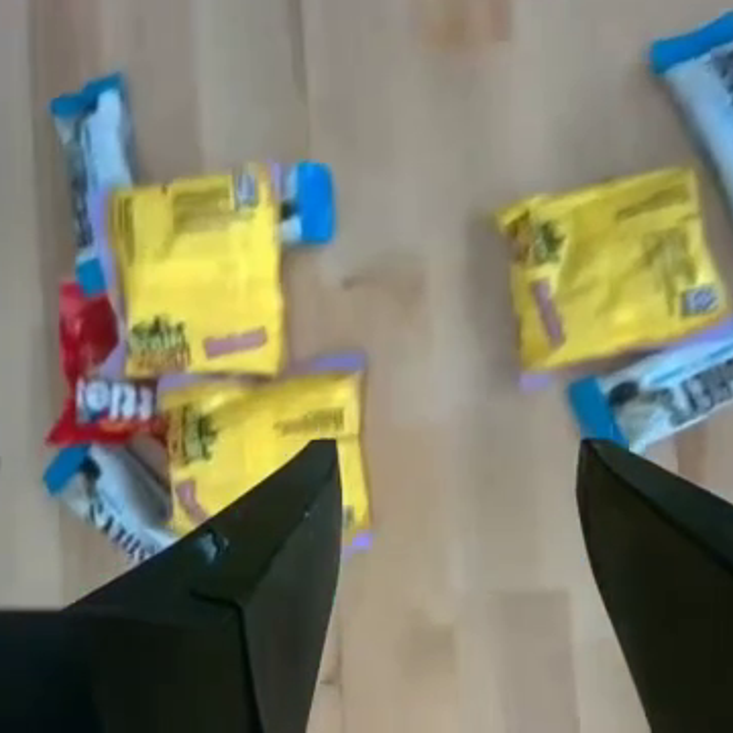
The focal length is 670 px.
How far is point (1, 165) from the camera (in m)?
0.29
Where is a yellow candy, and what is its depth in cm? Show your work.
Location: (617, 288)
Opposite edges: (512, 289), (707, 247)
Apparent size = sqrt((707 - 512)^2 + (289 - 247)^2) = 199 px
Actual size: about 6.9 cm
Distance = focal length * actual size / apparent size = 670 * 6.9 / 199 = 23.2 cm
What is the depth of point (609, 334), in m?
0.23
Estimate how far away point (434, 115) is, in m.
0.27
